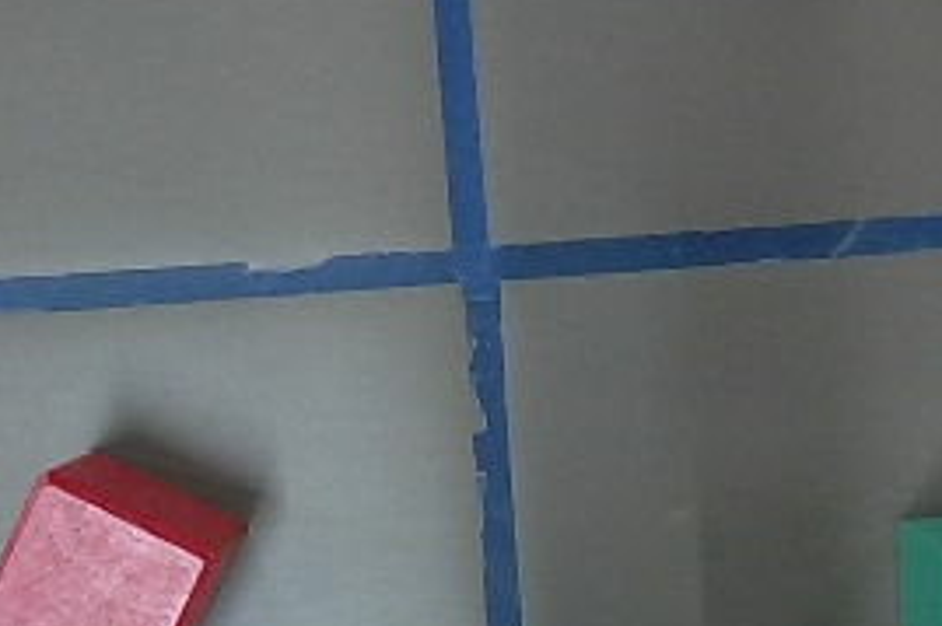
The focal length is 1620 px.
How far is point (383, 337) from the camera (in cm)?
45.1
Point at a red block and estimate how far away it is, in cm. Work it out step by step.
Position in the image: (117, 557)
Opposite edges: (15, 535), (193, 624)
Size in pixels = √((193 − 15)² + (624 − 535)²) = 199 px
Physical size ≈ 5.0 cm
Distance = focal length × physical size / size in pixels = 1620 × 5.0 / 199 = 40.7 cm
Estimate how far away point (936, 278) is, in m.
0.45
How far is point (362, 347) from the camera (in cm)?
45.1
